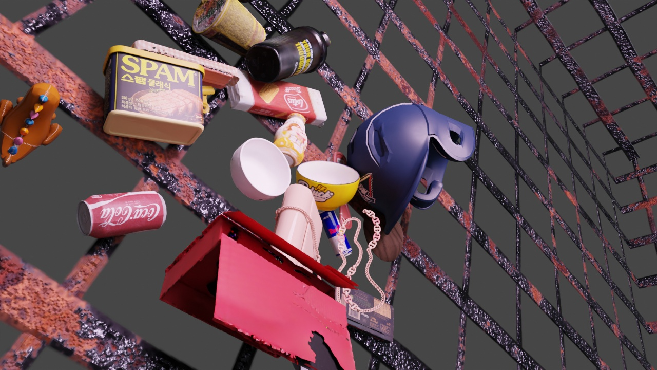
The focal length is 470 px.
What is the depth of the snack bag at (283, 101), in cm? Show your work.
Edges: (227, 87), (324, 109)
Physical size across the line of sight ≈ 19.5 cm
Size in pixels = sqrt((324 - 227)^2 + (109 - 87)^2) = 99 px
Distance = focal length * physical size / size in pixels = 470 * 19.5 / 99 = 92.6 cm
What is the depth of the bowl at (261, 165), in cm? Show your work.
Edges: (260, 138), (260, 200)
Physical size across the line of sight ≈ 10.5 cm
Size in pixels = 200 - 138 = 62 px
Distance = focal length * physical size / size in pixels = 470 * 10.5 / 62 = 79.6 cm
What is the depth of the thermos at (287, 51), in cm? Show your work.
Edges: (245, 63), (330, 42)
Physical size across the line of sight ≈ 16.9 cm
Size in pixels = sqrt((330 - 245)^2 + (63 - 42)^2) = 88 px
Distance = focal length * physical size / size in pixels = 470 * 16.9 / 88 = 90.3 cm
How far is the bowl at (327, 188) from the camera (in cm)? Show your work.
Edges: (295, 181), (359, 181)
Physical size across the line of sight ≈ 11.7 cm
Size in pixels = 359 - 295 = 64 px
Distance = focal length * physical size / size in pixels = 470 * 11.7 / 64 = 85.9 cm
